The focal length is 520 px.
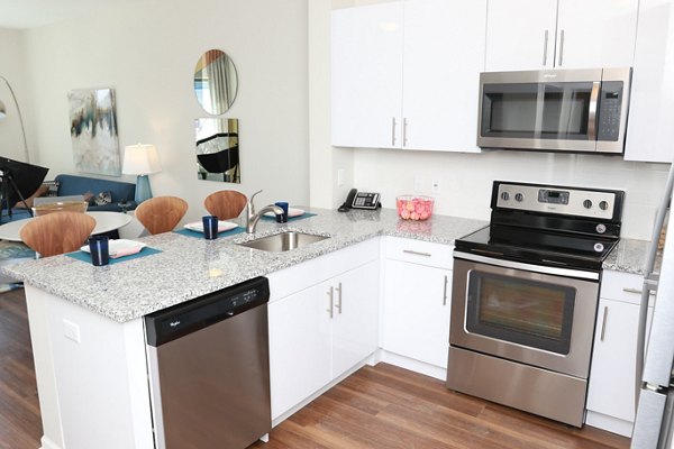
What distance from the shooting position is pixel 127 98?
18.5 feet

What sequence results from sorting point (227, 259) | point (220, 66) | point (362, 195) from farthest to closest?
point (220, 66) → point (362, 195) → point (227, 259)

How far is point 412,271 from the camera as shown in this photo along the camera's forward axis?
9.97 feet

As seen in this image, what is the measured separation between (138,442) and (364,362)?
1.65m

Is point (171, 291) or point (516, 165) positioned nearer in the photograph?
point (171, 291)

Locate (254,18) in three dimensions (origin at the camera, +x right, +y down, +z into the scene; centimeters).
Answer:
(-66, -166, 415)

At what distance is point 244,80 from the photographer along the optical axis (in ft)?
14.1

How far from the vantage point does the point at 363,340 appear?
3100mm

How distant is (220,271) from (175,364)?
0.45 metres

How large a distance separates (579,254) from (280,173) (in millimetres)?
2419

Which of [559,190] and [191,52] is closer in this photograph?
[559,190]

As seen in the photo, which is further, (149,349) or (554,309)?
(554,309)

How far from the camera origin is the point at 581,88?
253 cm

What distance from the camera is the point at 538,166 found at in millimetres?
3070

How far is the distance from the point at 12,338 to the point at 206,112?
2.39 metres

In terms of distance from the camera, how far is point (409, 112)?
3191 mm

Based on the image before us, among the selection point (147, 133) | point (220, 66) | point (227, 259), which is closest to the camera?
point (227, 259)

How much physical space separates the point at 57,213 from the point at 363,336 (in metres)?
1.93

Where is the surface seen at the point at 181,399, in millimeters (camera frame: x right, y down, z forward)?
(-594, 667, 1971)

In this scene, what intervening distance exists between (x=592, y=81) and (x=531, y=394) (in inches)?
62.8

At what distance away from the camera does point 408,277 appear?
3.06 m

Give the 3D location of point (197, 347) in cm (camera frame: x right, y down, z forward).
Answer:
(-54, 48, 200)

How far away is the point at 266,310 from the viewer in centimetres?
232
